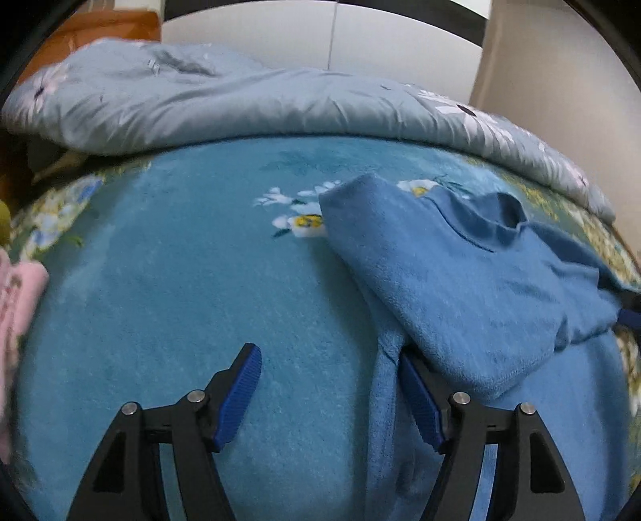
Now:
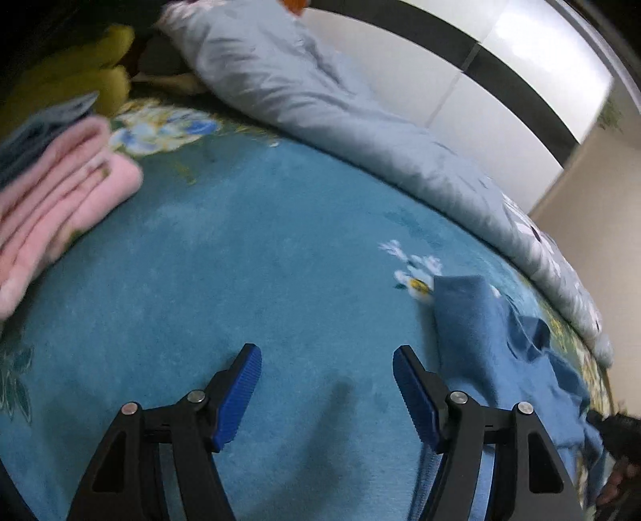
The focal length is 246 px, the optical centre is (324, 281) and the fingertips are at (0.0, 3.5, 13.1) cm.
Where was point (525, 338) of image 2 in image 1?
[485, 222]
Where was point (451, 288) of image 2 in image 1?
[334, 205]
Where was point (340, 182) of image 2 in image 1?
[211, 164]
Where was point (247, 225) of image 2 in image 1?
[120, 257]
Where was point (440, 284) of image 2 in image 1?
[324, 206]
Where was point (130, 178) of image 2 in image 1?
[37, 275]
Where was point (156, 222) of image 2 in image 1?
[63, 295]
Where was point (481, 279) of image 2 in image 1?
[365, 178]
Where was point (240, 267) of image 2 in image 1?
[116, 300]
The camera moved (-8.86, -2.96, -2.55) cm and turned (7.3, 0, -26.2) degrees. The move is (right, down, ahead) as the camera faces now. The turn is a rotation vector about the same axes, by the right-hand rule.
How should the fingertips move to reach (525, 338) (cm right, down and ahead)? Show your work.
Match in image 1: (485, 222)
Lens distortion: too large to triangulate
Depth by eye ~ 21.8 cm
Right of the camera ~ 24.5 cm
Down from the camera ~ 6.9 cm
From the fingertips = (right, down, depth) - fingertips = (24.5, 6.9, 21.8) - (0.0, 3.5, 13.1) = (24.5, 3.4, 8.7) cm
Between the fingers? no
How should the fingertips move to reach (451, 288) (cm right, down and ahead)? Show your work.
Match in image 1: (334, 205)
Lens distortion: too large to triangulate
Depth by eye ~ 19.6 cm
Right of the camera ~ 11.2 cm
Down from the camera ~ 0.6 cm
From the fingertips = (right, down, depth) - fingertips = (11.2, 0.6, 19.6) - (0.0, 3.5, 13.1) = (11.2, -2.9, 6.5) cm
Between the fingers? no
